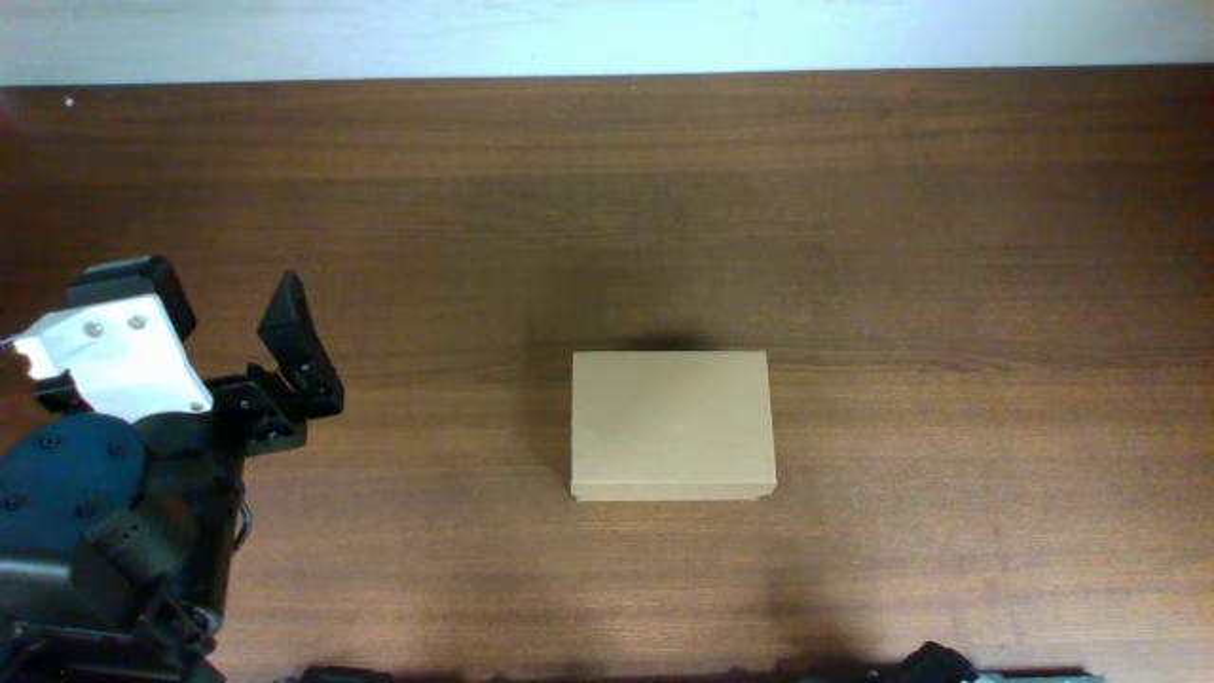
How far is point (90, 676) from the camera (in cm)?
35.6
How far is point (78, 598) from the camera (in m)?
0.33
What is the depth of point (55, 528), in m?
0.32
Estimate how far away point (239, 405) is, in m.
0.45
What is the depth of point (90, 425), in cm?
34.7
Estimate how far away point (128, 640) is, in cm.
36.1
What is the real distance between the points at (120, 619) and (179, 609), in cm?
4.1
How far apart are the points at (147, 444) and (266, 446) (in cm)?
14.1
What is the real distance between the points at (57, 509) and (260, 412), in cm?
13.9
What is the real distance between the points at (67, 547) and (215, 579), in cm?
9.6
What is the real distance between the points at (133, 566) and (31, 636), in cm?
6.9
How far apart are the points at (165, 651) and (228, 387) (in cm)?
13.0
